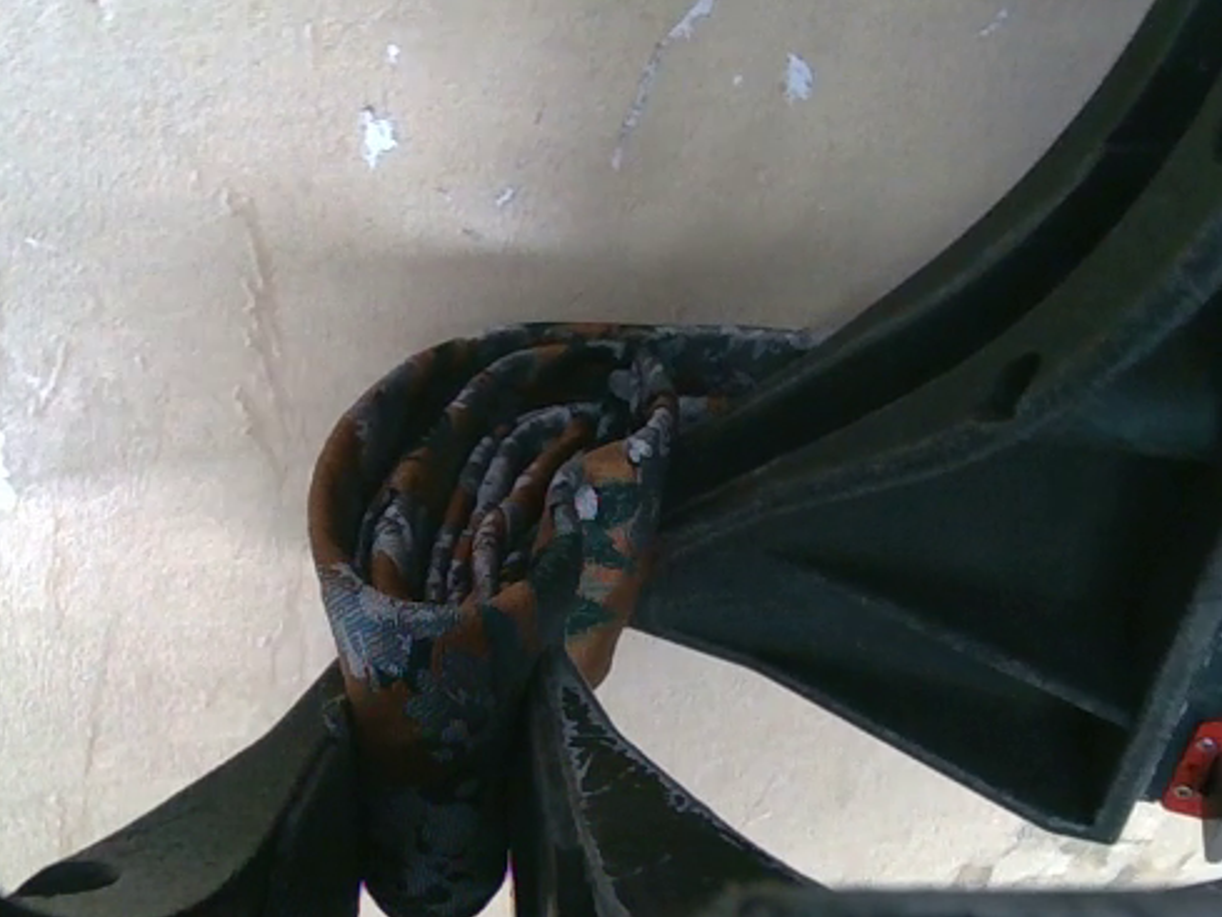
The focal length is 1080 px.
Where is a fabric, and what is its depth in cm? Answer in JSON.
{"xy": [498, 453], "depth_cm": 16.4}
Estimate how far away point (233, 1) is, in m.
0.154
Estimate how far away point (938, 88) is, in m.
0.185
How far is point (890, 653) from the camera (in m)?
0.151
